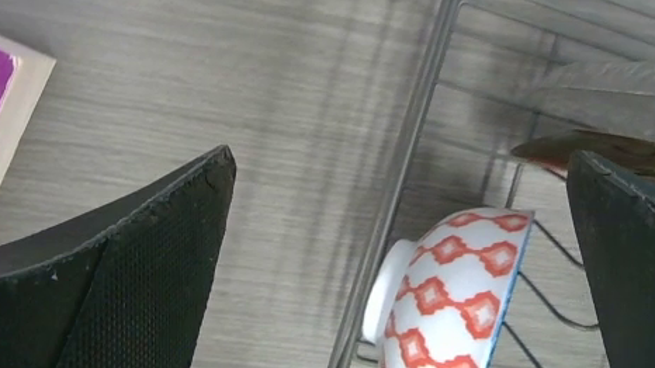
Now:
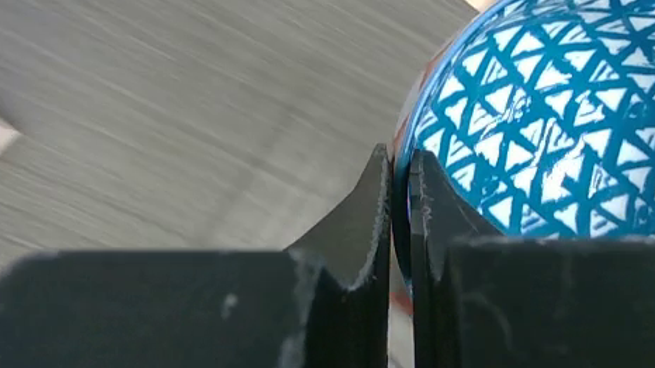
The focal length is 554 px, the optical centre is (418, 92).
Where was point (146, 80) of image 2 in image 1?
out of view
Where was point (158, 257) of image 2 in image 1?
on the gripper
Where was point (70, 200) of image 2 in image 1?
[141, 122]
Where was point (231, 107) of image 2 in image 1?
out of view
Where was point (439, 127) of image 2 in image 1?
moved
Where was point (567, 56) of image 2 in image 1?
out of view
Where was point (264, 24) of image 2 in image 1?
out of view
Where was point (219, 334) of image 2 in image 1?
on the gripper
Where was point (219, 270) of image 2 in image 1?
on the gripper
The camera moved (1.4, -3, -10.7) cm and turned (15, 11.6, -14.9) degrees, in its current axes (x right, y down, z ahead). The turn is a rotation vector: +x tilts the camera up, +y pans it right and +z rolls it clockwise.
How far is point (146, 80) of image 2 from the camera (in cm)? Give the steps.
Match in image 1: out of view, so can't triangulate
Depth ≈ 38.7 cm
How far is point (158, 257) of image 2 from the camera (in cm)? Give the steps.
Match in image 1: it moves with the camera, so can't triangulate
Depth ≈ 3.4 cm
